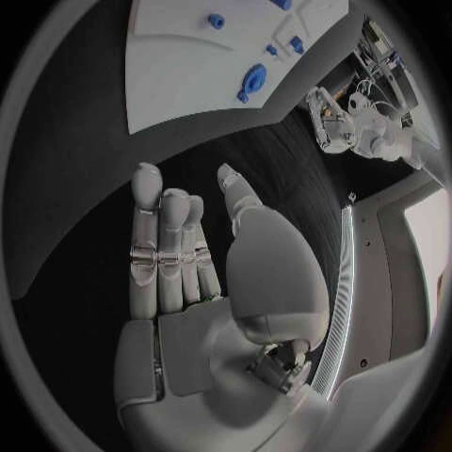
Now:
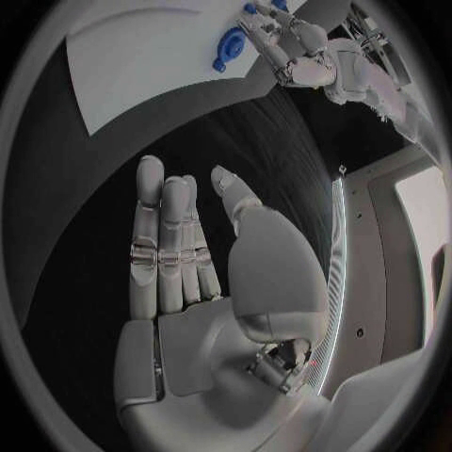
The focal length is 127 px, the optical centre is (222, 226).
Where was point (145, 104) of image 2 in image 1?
[180, 120]
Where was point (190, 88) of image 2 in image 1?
[217, 112]
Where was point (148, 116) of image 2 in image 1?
[180, 130]
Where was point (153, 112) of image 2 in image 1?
[185, 128]
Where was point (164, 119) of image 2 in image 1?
[192, 135]
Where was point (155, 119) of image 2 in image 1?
[185, 134]
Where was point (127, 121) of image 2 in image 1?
[163, 131]
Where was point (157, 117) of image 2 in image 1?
[187, 133]
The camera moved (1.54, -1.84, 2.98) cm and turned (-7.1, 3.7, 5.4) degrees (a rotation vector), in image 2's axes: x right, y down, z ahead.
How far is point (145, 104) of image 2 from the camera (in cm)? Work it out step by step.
In image 1: (180, 120)
Lens distortion: too large to triangulate
Depth ≈ 14.6 cm
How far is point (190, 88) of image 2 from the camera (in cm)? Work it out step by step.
In image 1: (217, 112)
Lens distortion: too large to triangulate
Depth ≈ 19.7 cm
